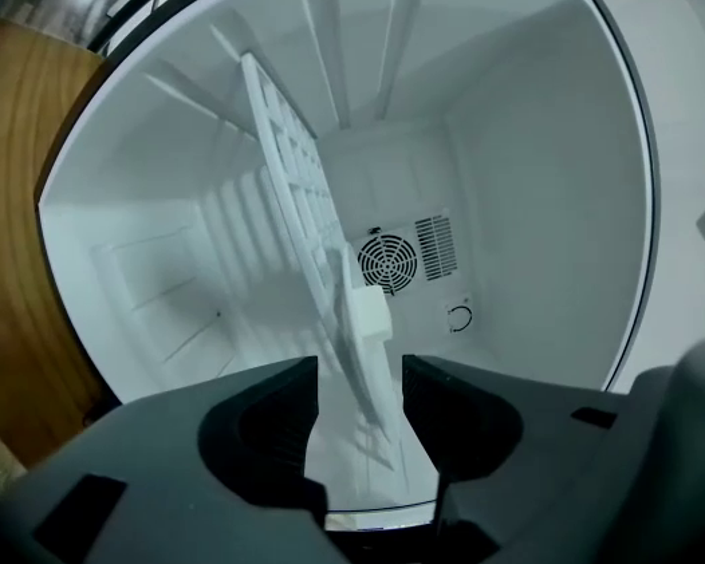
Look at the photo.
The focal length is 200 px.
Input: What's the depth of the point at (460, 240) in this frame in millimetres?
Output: 267
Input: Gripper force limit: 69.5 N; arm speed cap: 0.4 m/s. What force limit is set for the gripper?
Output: The gripper's force limit is 69.5 N.
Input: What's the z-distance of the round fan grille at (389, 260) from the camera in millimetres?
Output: 286
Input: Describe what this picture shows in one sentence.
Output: A gripper with black fingertips reaches into the white interior of an open mini fridge, where a white rack sits in front of a back wall with a round fan grille.
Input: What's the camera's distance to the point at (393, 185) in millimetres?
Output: 252
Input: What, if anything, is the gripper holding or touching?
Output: Possibly a white rack between its fingers; contact isn't clear
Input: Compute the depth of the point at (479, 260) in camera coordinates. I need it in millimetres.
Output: 269
